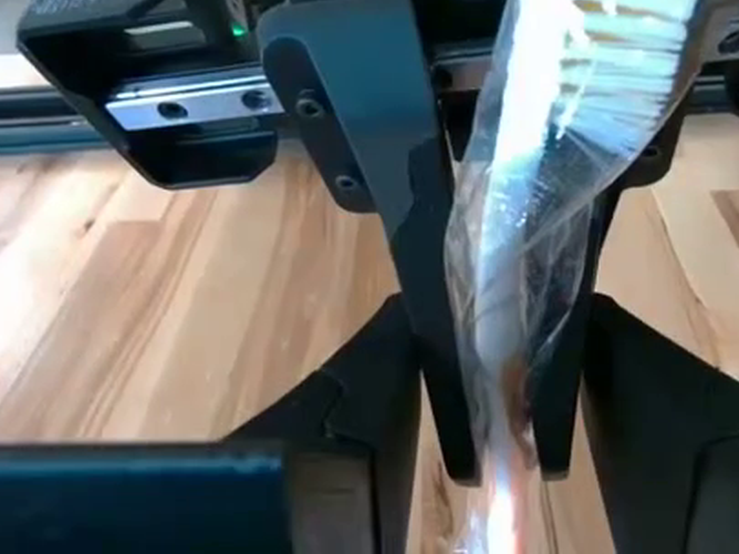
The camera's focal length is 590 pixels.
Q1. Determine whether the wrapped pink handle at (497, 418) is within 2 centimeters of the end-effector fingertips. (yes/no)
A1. No

